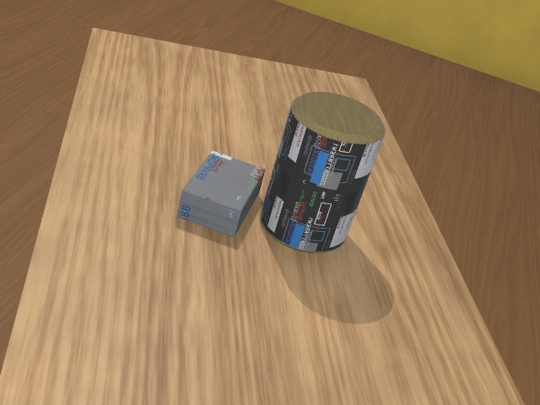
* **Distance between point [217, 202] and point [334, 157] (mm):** 99
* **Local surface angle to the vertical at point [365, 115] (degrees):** 90
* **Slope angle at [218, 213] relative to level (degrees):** 90
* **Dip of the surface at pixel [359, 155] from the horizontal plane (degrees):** 90
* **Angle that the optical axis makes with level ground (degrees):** 33
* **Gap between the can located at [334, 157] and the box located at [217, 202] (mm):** 9
